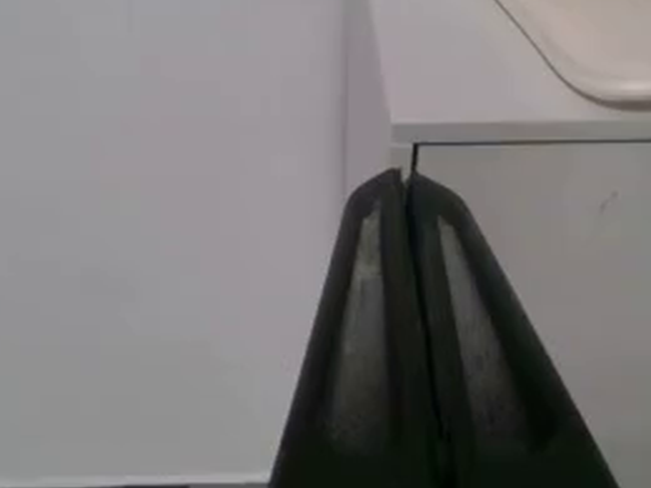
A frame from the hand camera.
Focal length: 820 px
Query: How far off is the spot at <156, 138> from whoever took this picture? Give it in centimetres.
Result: roughly 56.7 cm
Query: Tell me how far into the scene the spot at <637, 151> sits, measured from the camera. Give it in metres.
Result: roughly 0.291 m
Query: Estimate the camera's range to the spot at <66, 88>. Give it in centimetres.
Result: roughly 54.1 cm
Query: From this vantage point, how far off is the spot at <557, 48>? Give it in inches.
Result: roughly 11.8 in
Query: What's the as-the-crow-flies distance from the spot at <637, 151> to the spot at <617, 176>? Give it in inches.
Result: roughly 0.5 in
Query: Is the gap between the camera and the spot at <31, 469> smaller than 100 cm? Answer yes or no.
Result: yes
